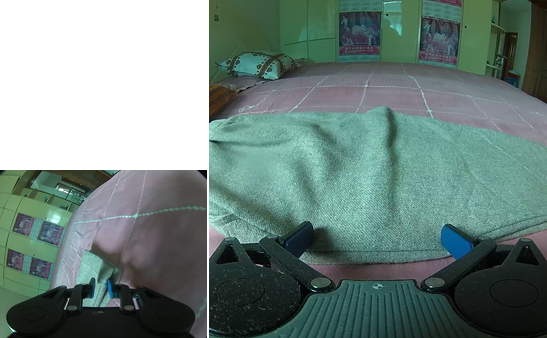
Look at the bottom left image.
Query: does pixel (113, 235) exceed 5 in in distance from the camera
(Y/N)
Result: Y.
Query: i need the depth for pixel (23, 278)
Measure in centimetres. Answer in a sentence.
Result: Looking through the camera, pixel (23, 278) is about 154.8 cm away.
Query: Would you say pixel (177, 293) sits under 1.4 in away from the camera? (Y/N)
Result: N.
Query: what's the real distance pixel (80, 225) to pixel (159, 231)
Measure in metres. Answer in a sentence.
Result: Taking depth into account, pixel (80, 225) and pixel (159, 231) are 0.435 m apart.
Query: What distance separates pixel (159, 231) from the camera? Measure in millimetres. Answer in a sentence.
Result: Pixel (159, 231) lies at roughly 106 mm from the camera.
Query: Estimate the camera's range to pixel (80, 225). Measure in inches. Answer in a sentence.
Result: From the lens, pixel (80, 225) is about 18.8 in away.
